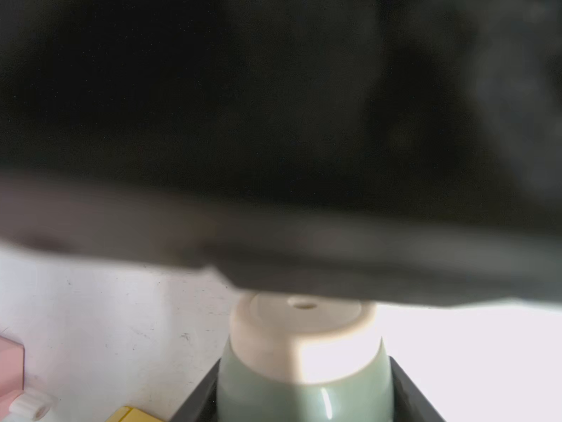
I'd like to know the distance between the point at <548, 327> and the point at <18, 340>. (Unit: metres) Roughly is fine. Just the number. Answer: 0.35
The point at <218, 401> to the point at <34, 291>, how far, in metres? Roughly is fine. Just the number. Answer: 0.20
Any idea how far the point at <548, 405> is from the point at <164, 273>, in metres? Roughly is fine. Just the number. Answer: 0.23
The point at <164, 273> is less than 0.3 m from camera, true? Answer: yes
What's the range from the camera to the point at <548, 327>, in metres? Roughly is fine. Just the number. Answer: 0.12
